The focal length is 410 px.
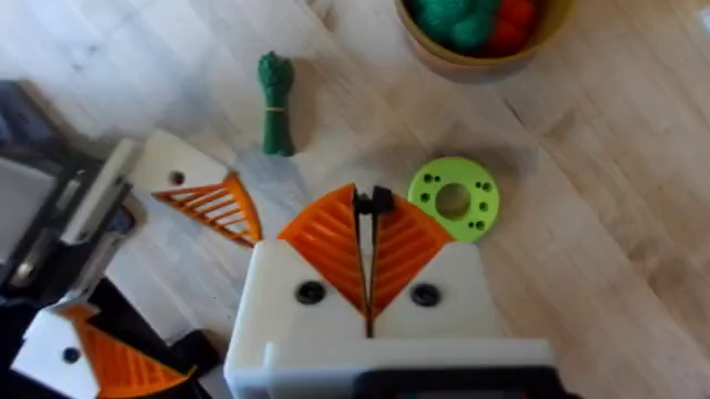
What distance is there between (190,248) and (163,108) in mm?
155

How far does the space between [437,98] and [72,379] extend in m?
0.381

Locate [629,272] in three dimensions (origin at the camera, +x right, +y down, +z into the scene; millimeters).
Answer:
(287, 84, 431)

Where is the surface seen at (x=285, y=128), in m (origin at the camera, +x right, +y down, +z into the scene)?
(-0.077, -0.069, 0.424)

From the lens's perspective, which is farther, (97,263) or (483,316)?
(97,263)

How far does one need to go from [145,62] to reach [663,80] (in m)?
0.544

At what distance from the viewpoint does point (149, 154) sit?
0.259 meters

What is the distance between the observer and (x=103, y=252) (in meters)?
0.278

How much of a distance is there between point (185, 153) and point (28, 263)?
0.356 feet

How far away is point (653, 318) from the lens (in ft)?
1.422

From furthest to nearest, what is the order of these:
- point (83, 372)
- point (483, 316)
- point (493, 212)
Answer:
1. point (493, 212)
2. point (83, 372)
3. point (483, 316)

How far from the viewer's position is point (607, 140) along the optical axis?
0.424 meters

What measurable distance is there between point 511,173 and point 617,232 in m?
0.128

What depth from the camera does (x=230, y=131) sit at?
0.435 meters

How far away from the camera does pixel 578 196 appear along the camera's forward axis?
428 millimetres

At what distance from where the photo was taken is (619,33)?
418mm

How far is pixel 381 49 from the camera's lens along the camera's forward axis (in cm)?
42.6

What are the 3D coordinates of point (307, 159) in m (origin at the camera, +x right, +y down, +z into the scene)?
(-0.055, -0.037, 0.434)

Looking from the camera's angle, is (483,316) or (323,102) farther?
(323,102)

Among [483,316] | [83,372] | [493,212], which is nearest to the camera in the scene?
[483,316]

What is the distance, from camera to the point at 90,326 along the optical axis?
26.0 centimetres

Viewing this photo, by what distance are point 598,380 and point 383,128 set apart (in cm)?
36.0

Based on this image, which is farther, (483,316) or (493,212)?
(493,212)
